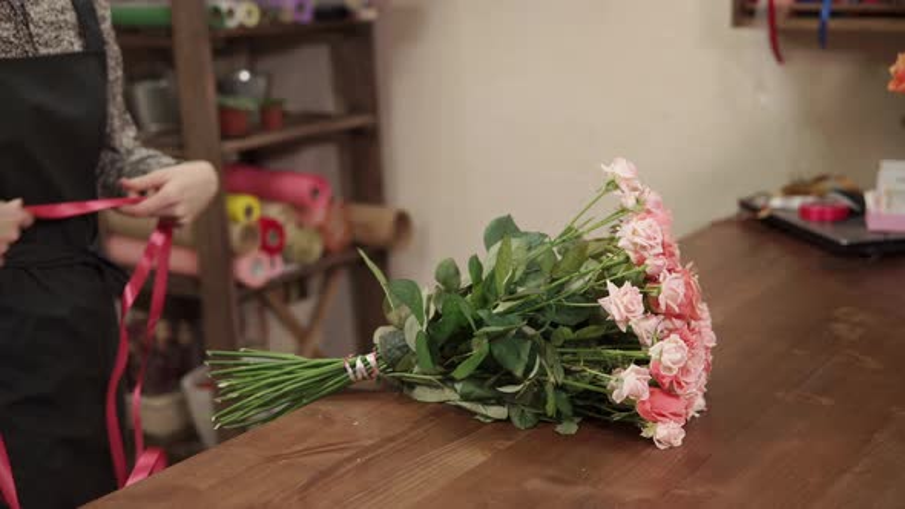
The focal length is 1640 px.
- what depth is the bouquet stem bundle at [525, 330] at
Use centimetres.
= 180.4
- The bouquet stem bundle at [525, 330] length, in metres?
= 0.540
